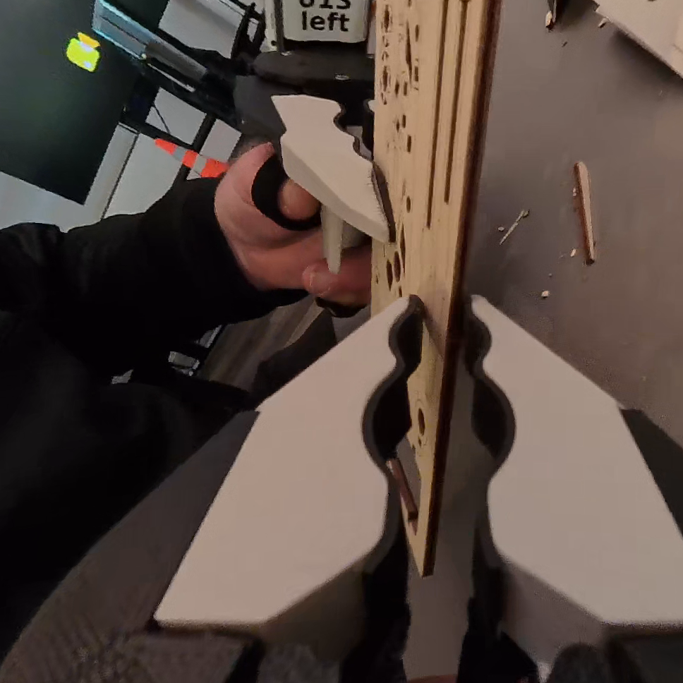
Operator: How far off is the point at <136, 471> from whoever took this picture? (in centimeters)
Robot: The point at <136, 471> sits about 31.9 centimeters away.
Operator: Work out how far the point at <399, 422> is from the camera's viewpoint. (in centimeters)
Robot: Approximately 10.6 centimeters.
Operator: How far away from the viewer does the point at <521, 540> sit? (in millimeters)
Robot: 69 millimeters from the camera.
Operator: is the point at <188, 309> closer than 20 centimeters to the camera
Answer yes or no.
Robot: no
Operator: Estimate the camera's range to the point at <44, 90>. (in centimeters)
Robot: Approximately 356.3 centimeters.
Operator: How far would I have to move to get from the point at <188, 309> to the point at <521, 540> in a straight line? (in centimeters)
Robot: Around 36.5 centimeters, point to point.
